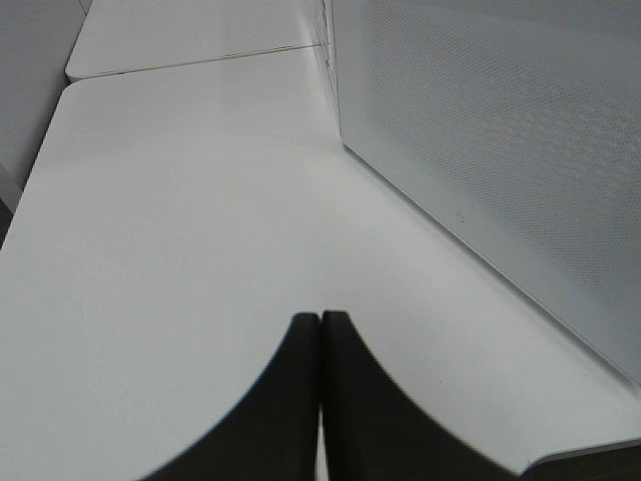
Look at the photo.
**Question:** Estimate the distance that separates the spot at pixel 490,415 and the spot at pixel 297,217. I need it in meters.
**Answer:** 0.23

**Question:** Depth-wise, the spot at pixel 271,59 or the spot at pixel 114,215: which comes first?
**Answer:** spot at pixel 114,215

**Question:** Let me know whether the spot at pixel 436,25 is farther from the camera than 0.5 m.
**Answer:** No

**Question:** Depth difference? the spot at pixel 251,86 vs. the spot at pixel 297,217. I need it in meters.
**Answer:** 0.15

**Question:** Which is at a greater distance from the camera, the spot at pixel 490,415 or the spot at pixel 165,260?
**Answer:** spot at pixel 165,260

